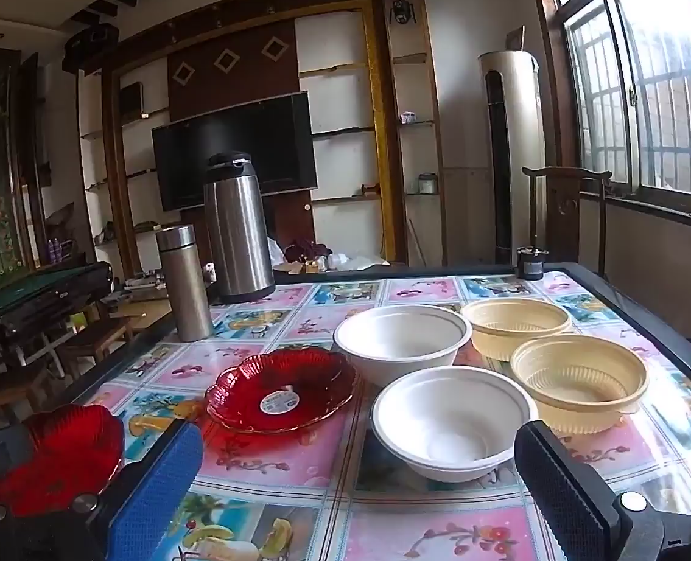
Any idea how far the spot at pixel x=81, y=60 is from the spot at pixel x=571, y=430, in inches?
150.3 inches.
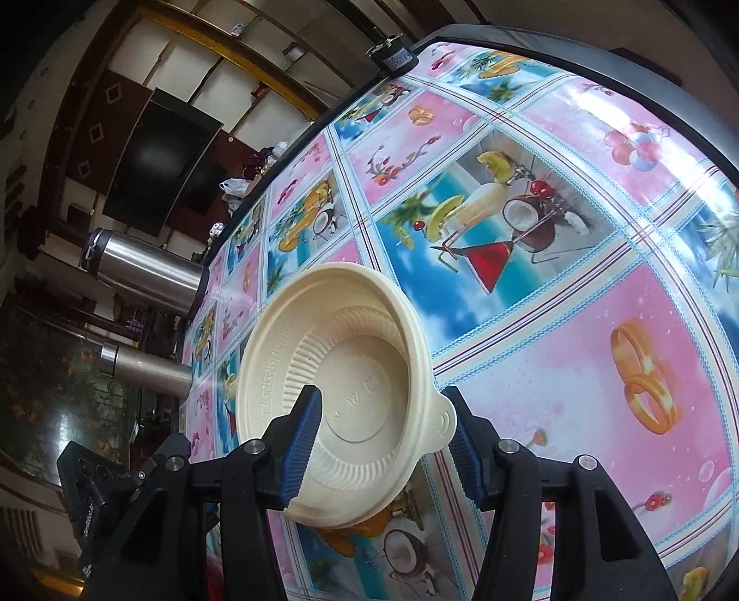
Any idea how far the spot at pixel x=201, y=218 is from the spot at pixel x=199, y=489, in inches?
109.3 inches.
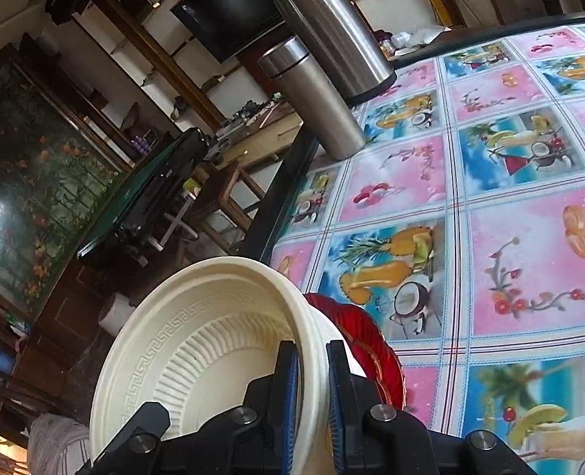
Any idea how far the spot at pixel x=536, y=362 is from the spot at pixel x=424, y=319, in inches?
3.7 inches.
